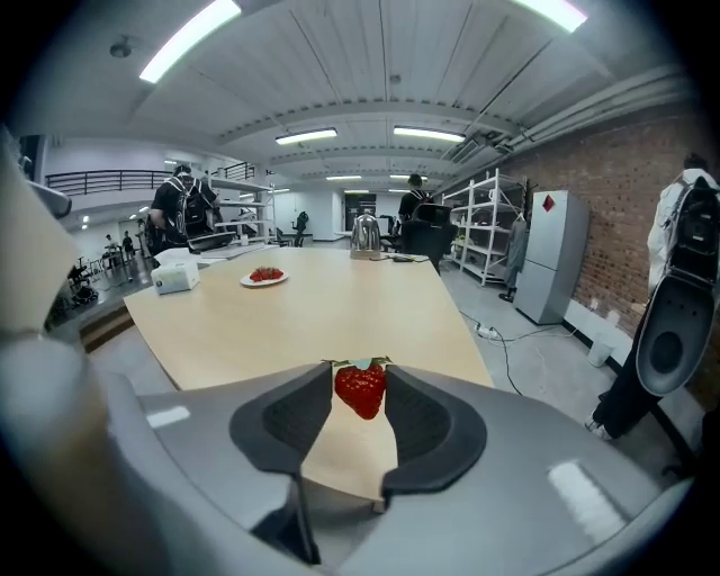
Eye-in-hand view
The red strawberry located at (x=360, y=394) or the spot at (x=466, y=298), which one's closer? the red strawberry located at (x=360, y=394)
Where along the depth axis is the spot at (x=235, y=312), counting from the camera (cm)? about 31.7cm
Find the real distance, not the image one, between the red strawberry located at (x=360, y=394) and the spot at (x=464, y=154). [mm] about 4625mm
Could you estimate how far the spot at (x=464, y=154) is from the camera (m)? about 2.878m
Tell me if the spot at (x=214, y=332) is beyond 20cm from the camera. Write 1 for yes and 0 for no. 1
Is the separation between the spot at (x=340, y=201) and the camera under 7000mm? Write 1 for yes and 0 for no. 1
